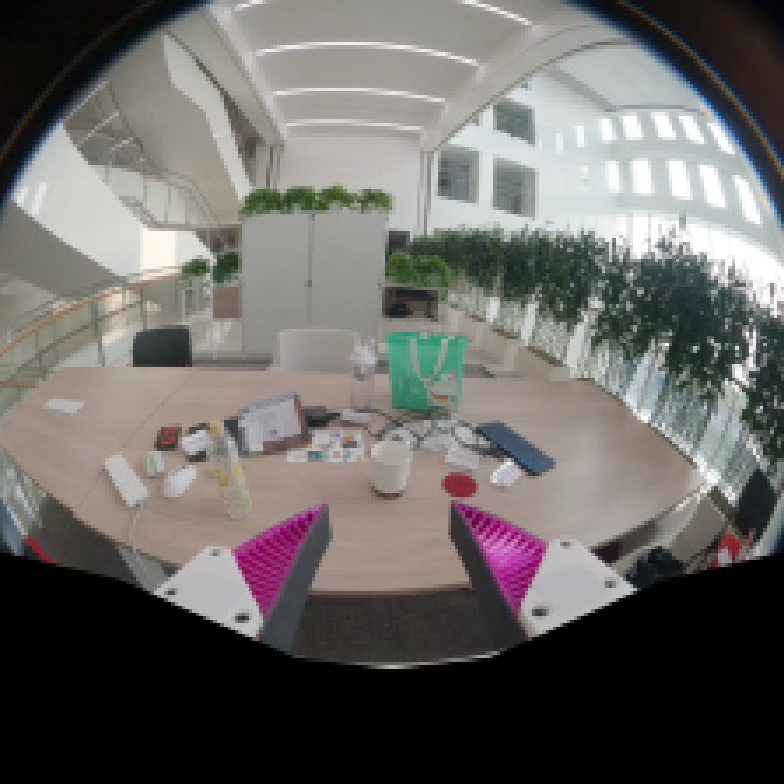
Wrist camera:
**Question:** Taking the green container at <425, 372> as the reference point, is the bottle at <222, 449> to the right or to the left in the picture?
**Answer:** left

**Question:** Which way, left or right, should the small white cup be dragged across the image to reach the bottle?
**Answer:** left

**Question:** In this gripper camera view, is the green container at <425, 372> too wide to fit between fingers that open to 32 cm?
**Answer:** No.

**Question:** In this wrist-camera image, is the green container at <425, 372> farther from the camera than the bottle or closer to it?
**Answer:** farther

